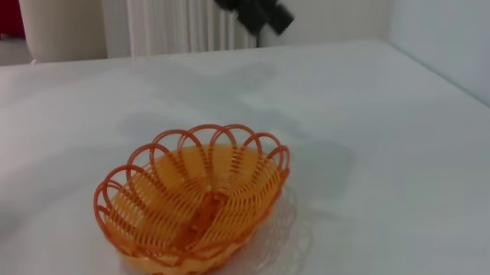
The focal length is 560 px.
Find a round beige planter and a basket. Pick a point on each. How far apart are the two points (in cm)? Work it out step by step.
Round beige planter: pixel (61, 12), depth ~ 179.2 cm
Basket: pixel (178, 212), depth ~ 42.7 cm
Offset in the image plane ~ 77.6 cm
Depth offset = 179.2 - 42.7 = 136.5 cm
Straight-line distance = sqrt(offset in the image plane**2 + depth offset**2) = sqrt(77.6**2 + 136.5**2) = 157.0 cm
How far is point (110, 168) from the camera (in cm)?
49.5
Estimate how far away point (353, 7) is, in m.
0.90
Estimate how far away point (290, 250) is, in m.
0.40
